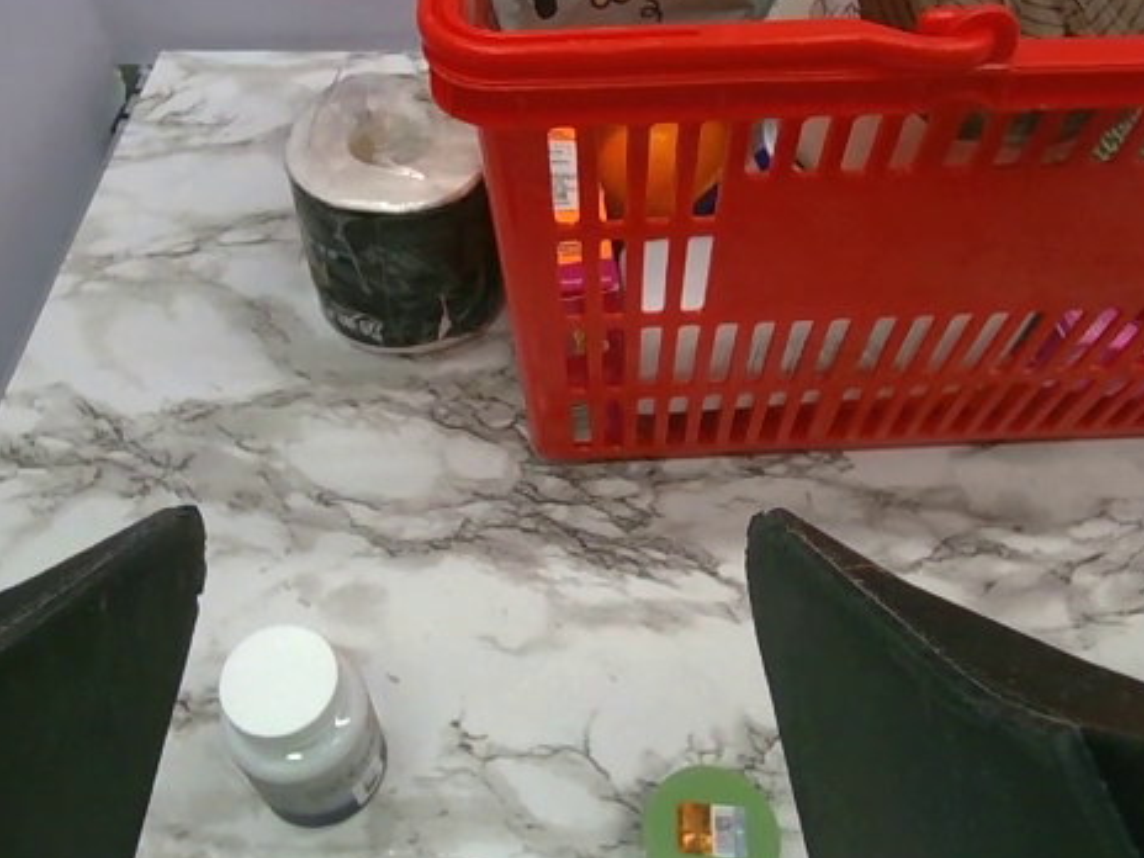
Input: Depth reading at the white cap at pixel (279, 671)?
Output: Approximately 31.2 centimeters.
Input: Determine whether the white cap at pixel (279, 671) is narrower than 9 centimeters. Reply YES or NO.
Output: YES
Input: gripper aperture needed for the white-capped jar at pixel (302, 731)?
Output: 4.7 centimeters, roughly.
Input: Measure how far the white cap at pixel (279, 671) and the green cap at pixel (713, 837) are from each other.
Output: 16.5 centimeters
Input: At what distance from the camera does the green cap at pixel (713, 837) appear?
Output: I'd say 34.4 centimeters.
